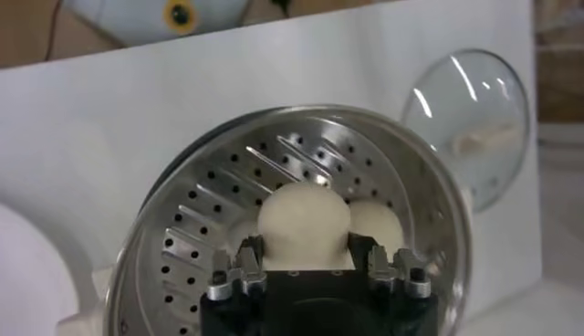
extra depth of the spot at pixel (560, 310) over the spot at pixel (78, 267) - 22.4 cm.
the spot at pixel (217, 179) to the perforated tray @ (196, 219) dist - 4.0 cm.
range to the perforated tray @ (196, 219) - 26.1 cm.
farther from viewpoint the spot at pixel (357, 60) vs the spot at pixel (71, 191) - The spot at pixel (357, 60).
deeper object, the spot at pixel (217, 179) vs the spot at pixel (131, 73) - The spot at pixel (131, 73).
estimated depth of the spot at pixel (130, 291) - 22.7 cm.
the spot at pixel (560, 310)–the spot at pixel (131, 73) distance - 85.6 cm.
